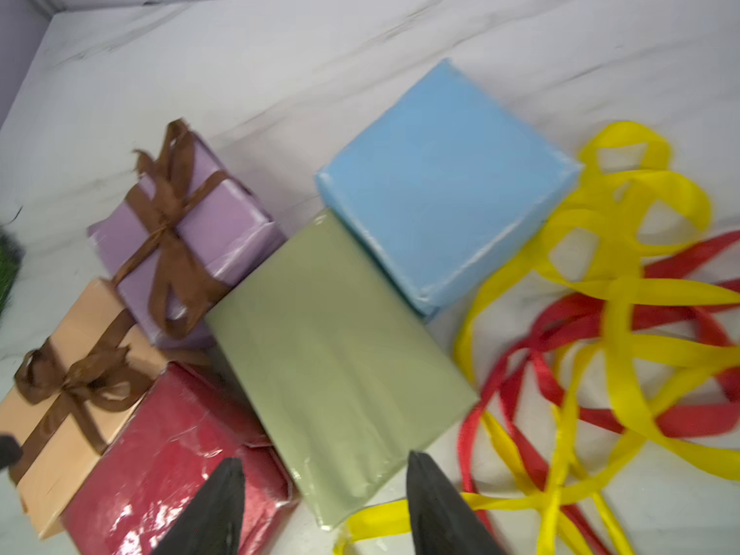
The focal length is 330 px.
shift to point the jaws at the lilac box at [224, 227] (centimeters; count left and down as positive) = +8.1, -0.8
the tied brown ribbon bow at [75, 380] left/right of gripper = left
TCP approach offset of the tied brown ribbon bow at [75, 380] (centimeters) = 15.6
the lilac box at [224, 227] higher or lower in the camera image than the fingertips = higher
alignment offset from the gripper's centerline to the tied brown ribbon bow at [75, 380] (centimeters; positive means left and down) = +21.4, +10.6
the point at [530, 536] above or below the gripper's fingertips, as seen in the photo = below
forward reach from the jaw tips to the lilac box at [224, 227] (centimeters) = 19.7
